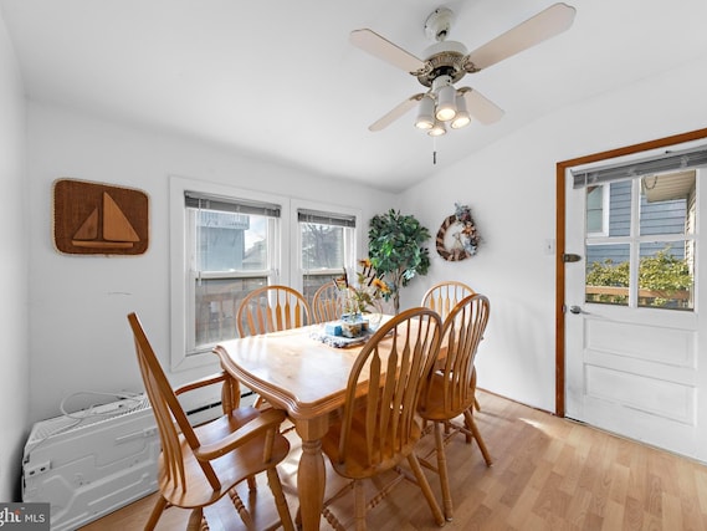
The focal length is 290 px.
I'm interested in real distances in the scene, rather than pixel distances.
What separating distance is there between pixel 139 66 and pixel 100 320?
1441 mm

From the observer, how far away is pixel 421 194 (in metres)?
3.34

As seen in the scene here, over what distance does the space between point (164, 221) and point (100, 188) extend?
375mm

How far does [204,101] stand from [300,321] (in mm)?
1572

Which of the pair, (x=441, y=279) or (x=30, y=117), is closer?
(x=30, y=117)

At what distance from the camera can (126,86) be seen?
1627 millimetres

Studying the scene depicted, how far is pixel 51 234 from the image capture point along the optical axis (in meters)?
1.67

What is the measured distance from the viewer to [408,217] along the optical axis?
331 centimetres

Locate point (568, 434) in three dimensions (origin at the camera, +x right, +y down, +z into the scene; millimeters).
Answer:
(1560, 1223, 2081)

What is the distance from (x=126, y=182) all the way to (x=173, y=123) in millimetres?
479

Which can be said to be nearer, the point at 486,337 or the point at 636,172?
the point at 636,172

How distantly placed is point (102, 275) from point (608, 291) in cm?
340

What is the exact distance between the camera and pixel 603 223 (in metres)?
2.11

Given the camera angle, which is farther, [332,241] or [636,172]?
[332,241]

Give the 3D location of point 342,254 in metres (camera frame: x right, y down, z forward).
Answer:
(-0.12, -0.12, 3.29)

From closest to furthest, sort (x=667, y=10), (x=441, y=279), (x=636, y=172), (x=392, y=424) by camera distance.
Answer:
(x=392, y=424) → (x=667, y=10) → (x=636, y=172) → (x=441, y=279)

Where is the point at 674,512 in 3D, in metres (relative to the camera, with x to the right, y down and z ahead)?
(1.62, 1.24, 1.43)

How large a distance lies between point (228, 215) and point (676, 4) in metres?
2.94

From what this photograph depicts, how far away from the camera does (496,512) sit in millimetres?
1460

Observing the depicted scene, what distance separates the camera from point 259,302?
8.21ft

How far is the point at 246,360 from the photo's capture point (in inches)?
57.0

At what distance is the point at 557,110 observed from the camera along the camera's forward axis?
2278 mm

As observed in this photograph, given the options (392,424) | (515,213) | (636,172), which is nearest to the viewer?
(392,424)
